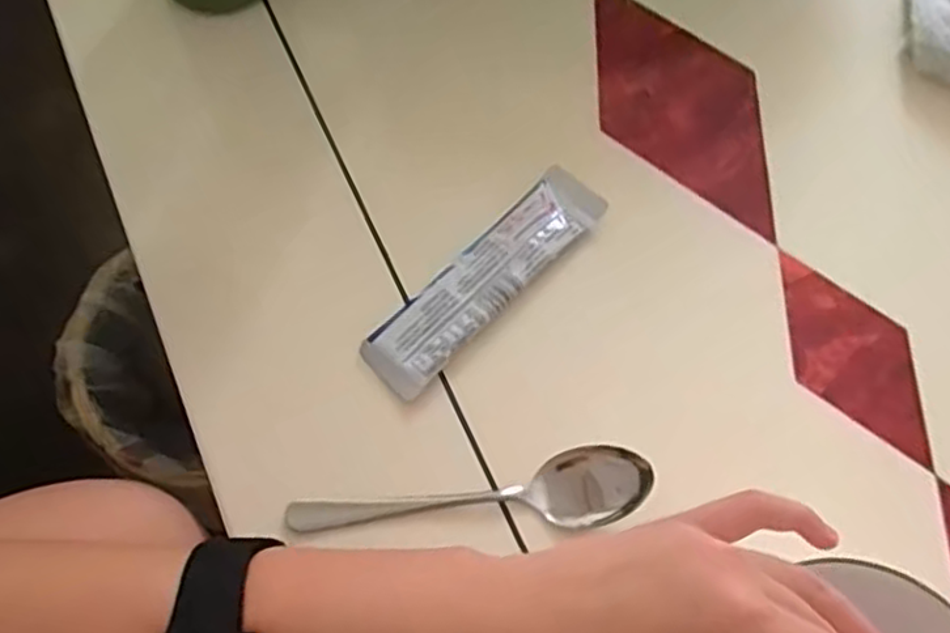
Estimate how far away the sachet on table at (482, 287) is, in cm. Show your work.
Opposite edges: (380, 381), (581, 185)
Physical size ≈ 14.9 cm
Size in the image = √((581 − 380)² + (381 − 185)²) = 281 px
Focal length ≈ 800 px
Distance from the camera = focal length × physical size ÷ size in the image = 800 × 14.9 ÷ 281 = 42.4 cm
